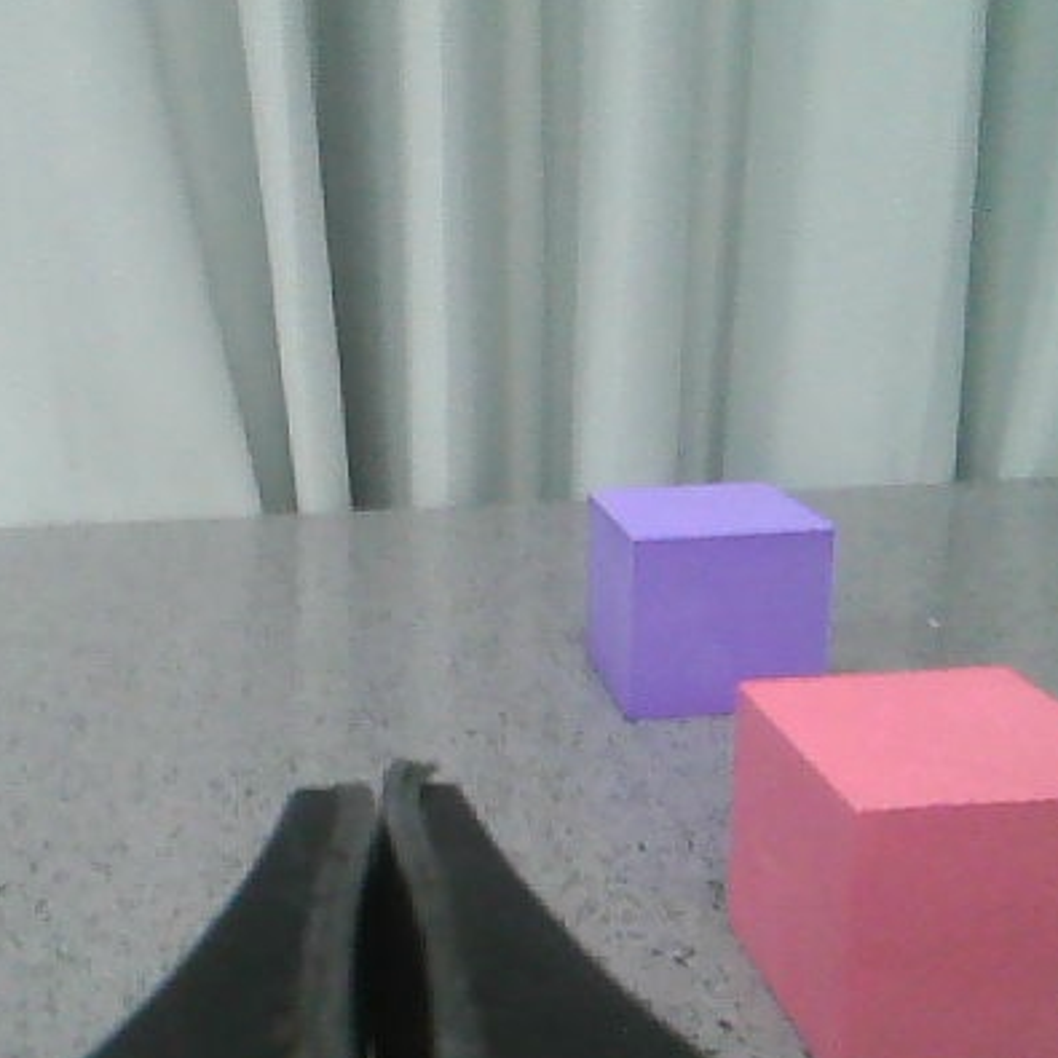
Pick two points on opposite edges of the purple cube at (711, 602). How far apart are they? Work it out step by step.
Actual size ≈ 7.6 cm
Edge pixels: (711, 486), (711, 713)
Apparent size = 713 - 486 = 227 px
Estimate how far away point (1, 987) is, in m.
0.28
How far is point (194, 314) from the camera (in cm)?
62.3
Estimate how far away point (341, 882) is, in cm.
9.9
